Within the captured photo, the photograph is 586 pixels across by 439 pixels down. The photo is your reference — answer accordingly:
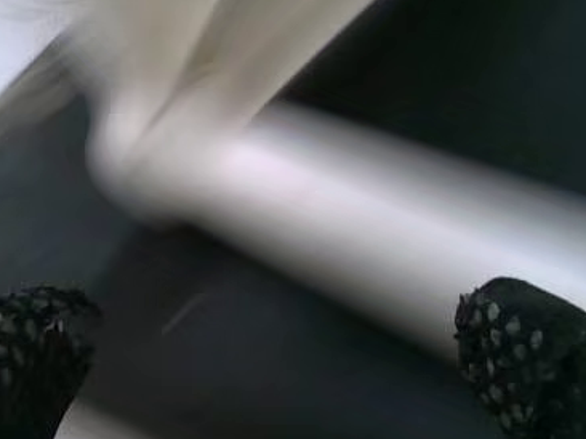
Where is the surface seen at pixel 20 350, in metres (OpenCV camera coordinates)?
(-0.033, 0.016, 0.075)

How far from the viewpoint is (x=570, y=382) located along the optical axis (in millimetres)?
74

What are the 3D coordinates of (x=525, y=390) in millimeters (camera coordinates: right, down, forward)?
(27, 20, 79)

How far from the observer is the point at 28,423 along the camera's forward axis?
7.3 cm

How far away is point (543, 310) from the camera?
0.080 m

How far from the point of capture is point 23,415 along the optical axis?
0.072m

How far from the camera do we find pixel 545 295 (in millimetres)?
87

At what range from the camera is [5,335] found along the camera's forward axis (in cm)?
7.4

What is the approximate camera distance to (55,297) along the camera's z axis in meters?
0.090

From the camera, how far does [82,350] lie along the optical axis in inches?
3.68

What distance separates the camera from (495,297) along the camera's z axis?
0.296 feet

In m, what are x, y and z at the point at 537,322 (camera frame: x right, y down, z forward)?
(0.028, 0.012, 0.078)
